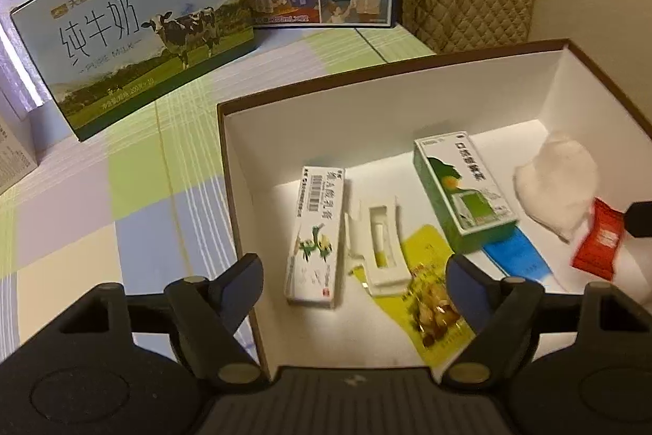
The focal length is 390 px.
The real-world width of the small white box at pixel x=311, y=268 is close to 1.5 inches.
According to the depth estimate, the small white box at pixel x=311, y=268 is 11.7 inches from the camera.
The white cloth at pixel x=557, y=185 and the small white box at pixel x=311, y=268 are 9.2 inches apart.
